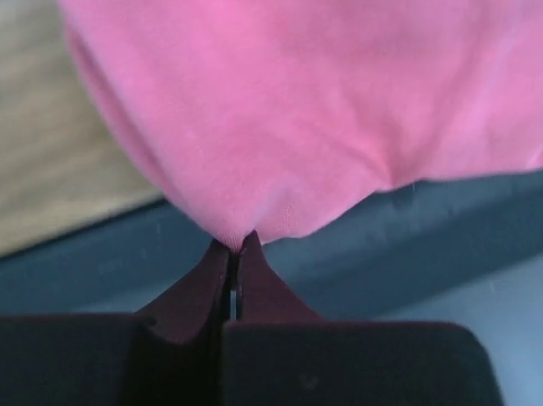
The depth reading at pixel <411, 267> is 25 cm.
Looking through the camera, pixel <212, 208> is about 16 cm away.
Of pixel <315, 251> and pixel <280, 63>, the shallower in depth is pixel <280, 63>.
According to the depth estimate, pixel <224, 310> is 9 cm from the camera.
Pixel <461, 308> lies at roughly 28 cm from the camera.
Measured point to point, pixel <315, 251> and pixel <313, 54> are 10 cm apart.
